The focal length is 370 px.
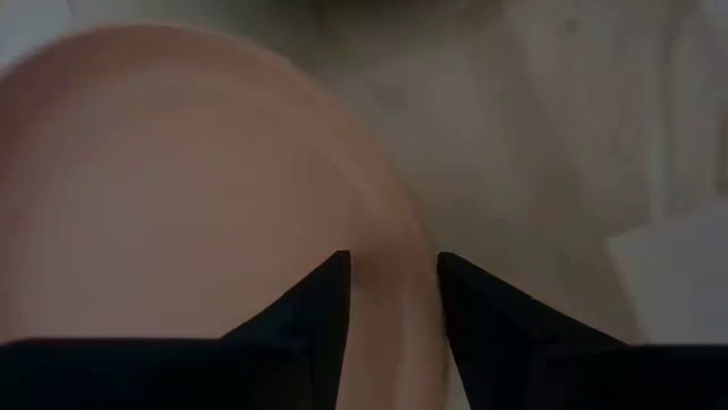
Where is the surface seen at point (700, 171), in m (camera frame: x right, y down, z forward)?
(0.092, -0.010, 0.100)

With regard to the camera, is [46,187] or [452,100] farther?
[46,187]

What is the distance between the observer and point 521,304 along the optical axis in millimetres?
72

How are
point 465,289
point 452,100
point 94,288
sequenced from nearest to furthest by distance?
point 465,289 < point 452,100 < point 94,288

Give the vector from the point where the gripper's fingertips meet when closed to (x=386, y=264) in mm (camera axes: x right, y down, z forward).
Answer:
(-4, -2, 4)

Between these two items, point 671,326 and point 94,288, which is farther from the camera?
point 94,288

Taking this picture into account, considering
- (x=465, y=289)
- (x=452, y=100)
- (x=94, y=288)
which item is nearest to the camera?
(x=465, y=289)

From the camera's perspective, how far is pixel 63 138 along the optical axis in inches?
5.18

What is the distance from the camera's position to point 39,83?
12.7 cm

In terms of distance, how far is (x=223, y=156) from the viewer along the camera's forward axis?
0.121m

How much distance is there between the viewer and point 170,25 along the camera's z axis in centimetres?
11.4

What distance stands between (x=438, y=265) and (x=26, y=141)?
152 mm

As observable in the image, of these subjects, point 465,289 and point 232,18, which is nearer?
point 465,289

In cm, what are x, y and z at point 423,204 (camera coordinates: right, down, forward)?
(1.7, -0.1, 11.2)

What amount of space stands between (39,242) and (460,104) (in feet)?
0.515

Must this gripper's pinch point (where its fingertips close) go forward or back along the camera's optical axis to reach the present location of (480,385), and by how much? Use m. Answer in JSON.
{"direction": "back", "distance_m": 0.032}

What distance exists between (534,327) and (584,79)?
0.257 ft

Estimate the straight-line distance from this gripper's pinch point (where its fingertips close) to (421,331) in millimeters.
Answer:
20

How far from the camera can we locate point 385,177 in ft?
0.369

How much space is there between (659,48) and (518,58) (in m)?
0.038

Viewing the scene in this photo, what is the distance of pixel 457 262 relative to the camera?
0.097 metres

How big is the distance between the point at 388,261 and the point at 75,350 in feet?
0.284

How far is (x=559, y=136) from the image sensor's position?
10.6 cm

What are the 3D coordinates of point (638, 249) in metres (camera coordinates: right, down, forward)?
(0.077, 0.012, 0.103)

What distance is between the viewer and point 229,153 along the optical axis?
0.396 feet

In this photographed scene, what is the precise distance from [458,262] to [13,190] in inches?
6.33

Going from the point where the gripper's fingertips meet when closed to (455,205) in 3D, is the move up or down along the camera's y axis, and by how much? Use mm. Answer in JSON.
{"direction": "up", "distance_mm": 20}
